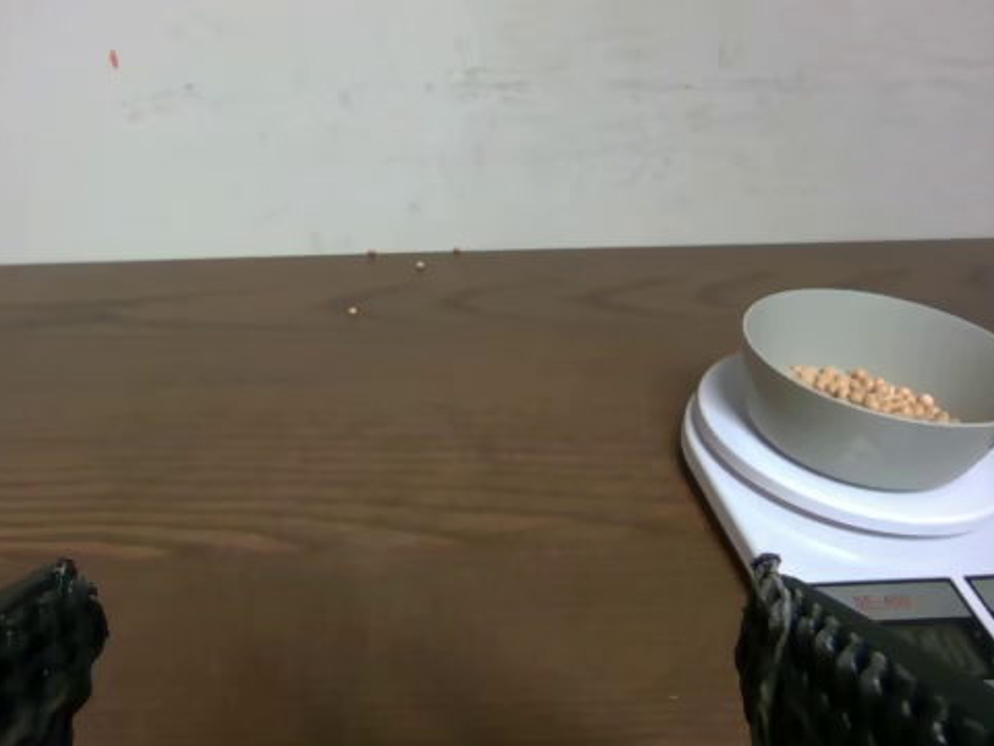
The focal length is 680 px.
Operator: How far is it from the fingertips to the scale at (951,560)?
Robot: roughly 11.4 inches
Operator: Looking down from my wrist, is the bowl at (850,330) off to my left?
Robot: no
Operator: What distance separates the bowl from the camera?
Robot: Roughly 13.8 inches.
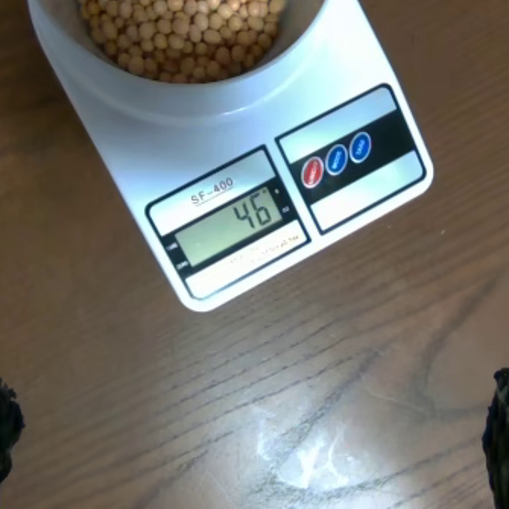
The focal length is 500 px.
Operator: How far is it from the fingertips to the white scale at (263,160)?
Robot: roughly 6.6 inches
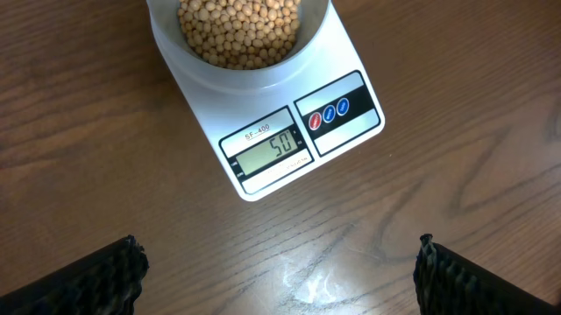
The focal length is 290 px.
Operator: How far is it from the fingertips to the scale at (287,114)?
Robot: roughly 6.6 inches
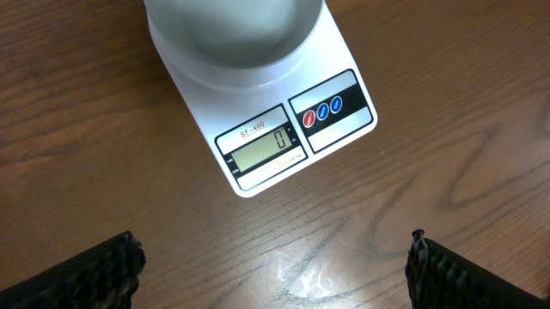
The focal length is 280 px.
Operator: How far is it from the fingertips to the scale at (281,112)?
Robot: roughly 6.6 inches
